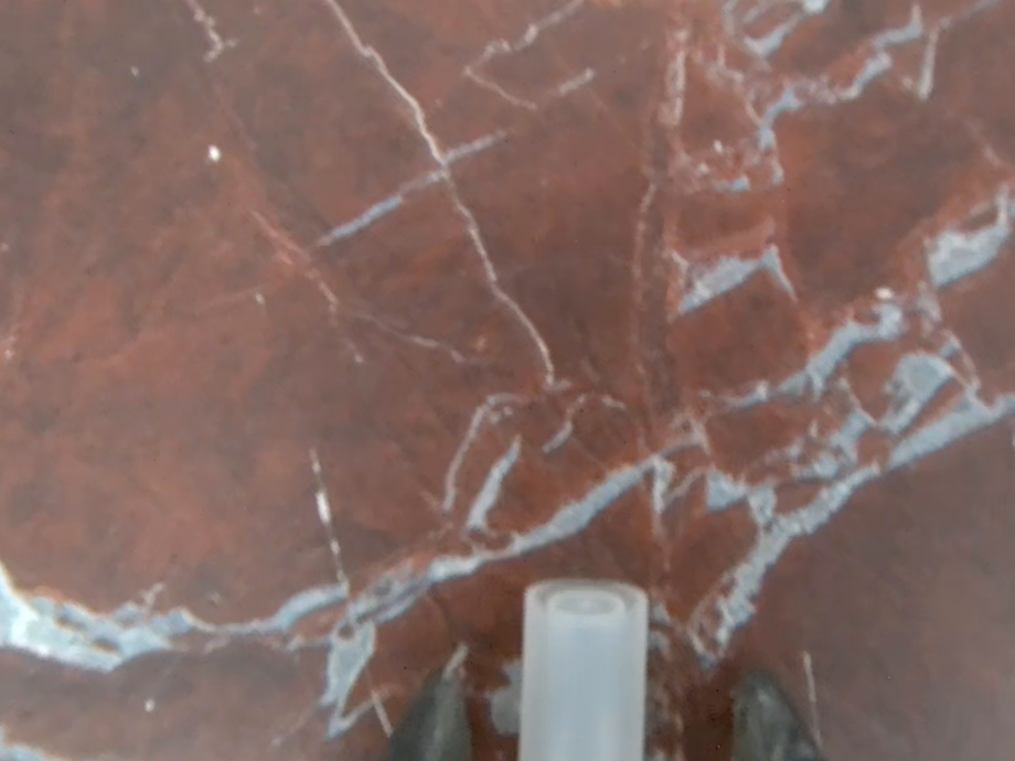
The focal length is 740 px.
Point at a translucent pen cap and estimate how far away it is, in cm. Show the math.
Position in the image: (586, 618)
Opposite edges: (519, 755), (642, 759)
Span in pixels = √((642 − 519)² + (759 − 755)²) = 123 px
Physical span ≈ 1.5 cm
Depth = focal length × physical span ÷ span in pixels = 740 × 1.5 ÷ 123 = 9.0 cm
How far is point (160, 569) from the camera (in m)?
0.098
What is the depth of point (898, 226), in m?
0.105
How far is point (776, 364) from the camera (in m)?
0.103
